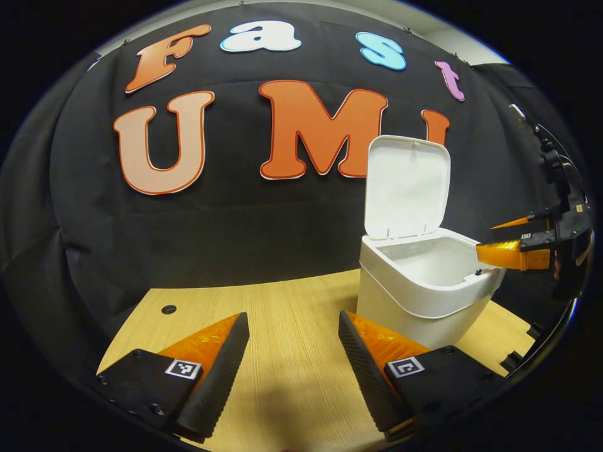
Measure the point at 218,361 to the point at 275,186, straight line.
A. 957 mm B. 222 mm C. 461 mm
C

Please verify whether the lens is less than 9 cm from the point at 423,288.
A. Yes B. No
B

